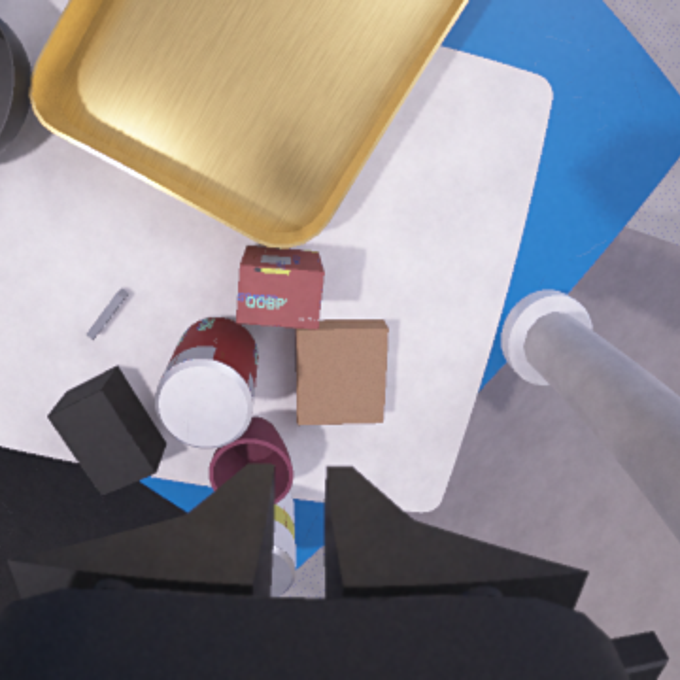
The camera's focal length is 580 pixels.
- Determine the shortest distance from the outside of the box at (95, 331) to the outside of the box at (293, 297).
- approximately 10.2 cm
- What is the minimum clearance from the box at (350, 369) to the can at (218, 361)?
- approximately 3.4 cm
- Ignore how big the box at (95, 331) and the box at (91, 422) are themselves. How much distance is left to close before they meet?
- approximately 3.4 cm
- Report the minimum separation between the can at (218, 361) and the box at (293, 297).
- approximately 2.3 cm
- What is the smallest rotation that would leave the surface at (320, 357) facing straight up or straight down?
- approximately 0°
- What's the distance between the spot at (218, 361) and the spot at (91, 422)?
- approximately 15.2 cm
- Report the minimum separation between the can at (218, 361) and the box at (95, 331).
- approximately 6.0 cm
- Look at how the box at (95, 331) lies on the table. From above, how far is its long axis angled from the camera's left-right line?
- approximately 47°
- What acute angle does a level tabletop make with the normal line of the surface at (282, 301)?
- approximately 90°
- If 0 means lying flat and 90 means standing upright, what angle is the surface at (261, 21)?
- approximately 0°
